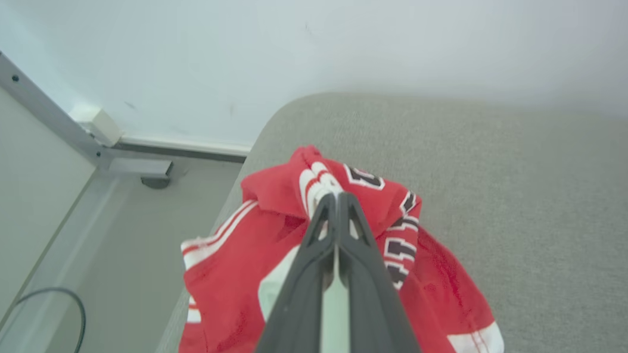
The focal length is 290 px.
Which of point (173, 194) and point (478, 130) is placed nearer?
point (478, 130)

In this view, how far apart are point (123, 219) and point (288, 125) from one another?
2.001 feet

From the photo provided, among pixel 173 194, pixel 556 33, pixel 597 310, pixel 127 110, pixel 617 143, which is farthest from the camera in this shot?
pixel 173 194

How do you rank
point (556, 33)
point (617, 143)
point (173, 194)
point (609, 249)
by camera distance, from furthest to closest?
point (173, 194) → point (556, 33) → point (617, 143) → point (609, 249)

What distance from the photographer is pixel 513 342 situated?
0.193m

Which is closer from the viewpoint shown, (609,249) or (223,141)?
(609,249)

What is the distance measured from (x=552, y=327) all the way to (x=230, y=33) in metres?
0.538

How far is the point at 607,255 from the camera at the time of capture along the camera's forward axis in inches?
8.69

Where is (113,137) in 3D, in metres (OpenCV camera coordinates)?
(-0.493, -0.096, 0.735)

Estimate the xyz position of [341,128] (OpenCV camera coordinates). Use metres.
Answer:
(0.034, -0.060, 0.370)

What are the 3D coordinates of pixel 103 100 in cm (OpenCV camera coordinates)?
(-44.9, -16.3, 64.0)

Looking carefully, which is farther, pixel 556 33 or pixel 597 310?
pixel 556 33

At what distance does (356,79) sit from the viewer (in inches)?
19.15

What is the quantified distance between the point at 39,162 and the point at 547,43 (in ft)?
3.118

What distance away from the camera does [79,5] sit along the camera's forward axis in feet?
1.581

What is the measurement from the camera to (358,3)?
402 mm

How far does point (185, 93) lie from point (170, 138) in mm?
163

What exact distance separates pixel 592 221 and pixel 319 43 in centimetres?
41.0

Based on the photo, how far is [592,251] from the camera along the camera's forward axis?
0.737 ft

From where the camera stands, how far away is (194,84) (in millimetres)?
565

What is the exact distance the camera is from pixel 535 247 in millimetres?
233

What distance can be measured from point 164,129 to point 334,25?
45.7cm

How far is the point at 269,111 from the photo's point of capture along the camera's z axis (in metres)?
0.579
